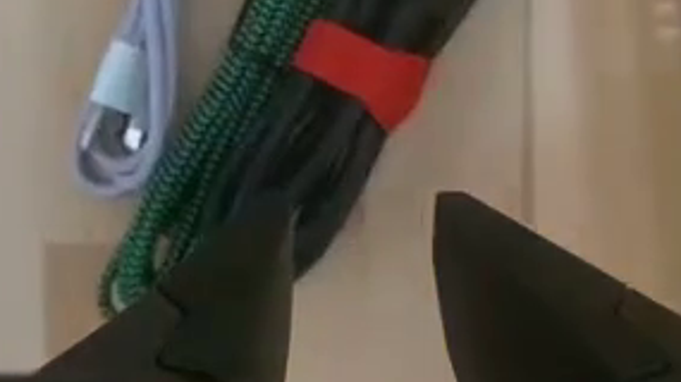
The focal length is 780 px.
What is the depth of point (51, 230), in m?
0.220
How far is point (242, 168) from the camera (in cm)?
19.3
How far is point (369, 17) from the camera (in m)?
0.186
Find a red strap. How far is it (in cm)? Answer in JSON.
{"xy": [359, 70], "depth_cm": 18.5}
